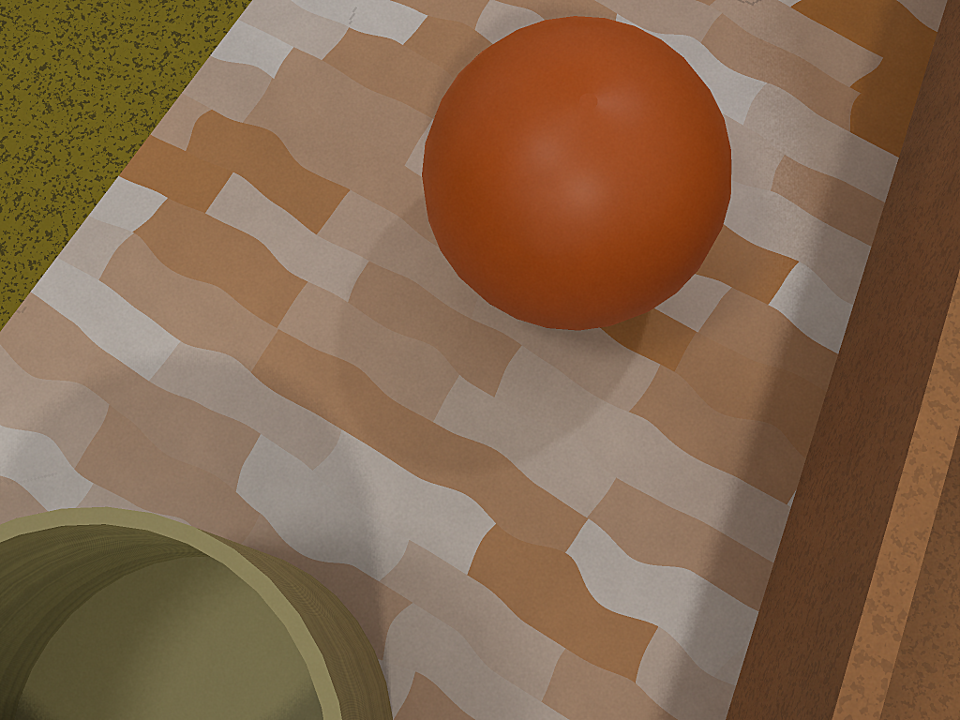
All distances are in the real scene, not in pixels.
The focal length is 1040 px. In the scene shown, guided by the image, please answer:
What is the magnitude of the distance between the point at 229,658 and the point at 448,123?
13.4 cm

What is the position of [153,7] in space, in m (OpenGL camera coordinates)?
(-0.419, 0.451, -1.339)

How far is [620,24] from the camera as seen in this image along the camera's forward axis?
227 millimetres

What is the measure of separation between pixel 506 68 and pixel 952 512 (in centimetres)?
15.1

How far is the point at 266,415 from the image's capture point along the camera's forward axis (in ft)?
0.872

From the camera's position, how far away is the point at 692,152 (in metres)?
0.215

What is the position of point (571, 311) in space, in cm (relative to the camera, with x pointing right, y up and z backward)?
(2.0, 1.1, -22.8)

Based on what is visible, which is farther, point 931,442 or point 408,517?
point 408,517

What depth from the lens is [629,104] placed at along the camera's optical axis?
0.209m

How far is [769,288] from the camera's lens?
273 mm

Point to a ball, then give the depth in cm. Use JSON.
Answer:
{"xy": [577, 172], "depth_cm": 20.8}

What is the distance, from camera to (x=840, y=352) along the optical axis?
0.873 ft

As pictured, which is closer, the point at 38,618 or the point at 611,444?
the point at 38,618

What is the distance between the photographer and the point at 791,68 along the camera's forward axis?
0.947 feet

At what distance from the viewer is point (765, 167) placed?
28.1 cm

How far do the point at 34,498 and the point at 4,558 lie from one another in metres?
0.074

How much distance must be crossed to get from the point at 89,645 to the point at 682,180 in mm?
173

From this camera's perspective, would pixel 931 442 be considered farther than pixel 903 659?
No
